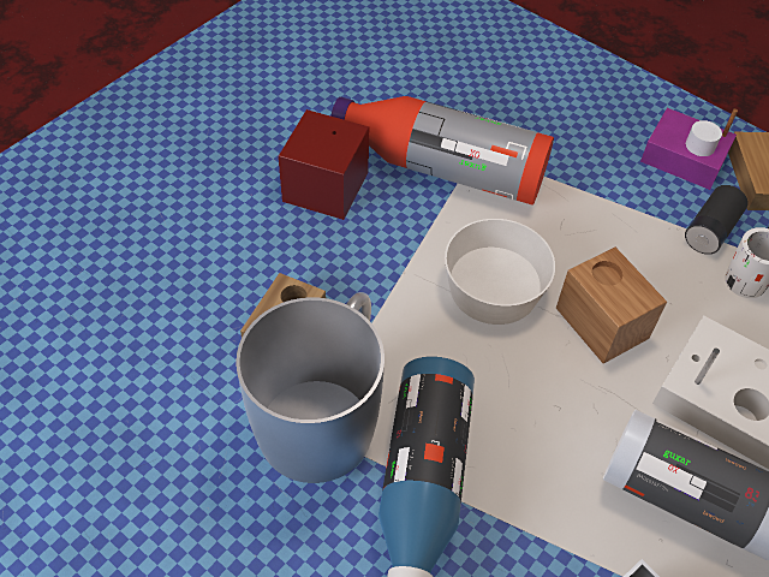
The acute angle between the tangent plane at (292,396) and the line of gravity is 90 deg.
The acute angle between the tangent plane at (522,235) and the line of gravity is 11 deg.
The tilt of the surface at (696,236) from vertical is 1 deg.
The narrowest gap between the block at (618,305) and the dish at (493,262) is 9 mm.
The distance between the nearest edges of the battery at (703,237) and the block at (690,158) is 19 mm.
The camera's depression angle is 54 deg.
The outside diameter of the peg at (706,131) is 28 mm.
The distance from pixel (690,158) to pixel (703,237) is 92 mm.
